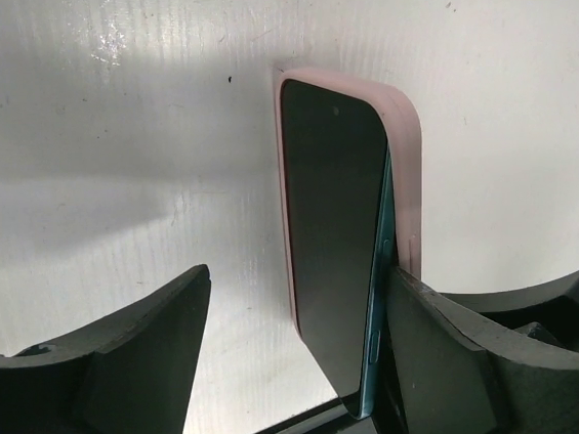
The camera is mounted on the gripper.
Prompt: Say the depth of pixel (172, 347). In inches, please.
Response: The camera is separated from pixel (172, 347) by 4 in.

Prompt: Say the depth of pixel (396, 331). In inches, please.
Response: The camera is separated from pixel (396, 331) by 5 in.

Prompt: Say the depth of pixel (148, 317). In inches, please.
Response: The camera is separated from pixel (148, 317) by 4 in.

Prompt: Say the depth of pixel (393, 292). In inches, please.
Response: The camera is separated from pixel (393, 292) by 5 in.

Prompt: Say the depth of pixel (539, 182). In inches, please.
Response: The camera is separated from pixel (539, 182) by 12 in.

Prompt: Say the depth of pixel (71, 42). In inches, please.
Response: The camera is separated from pixel (71, 42) by 5 in.

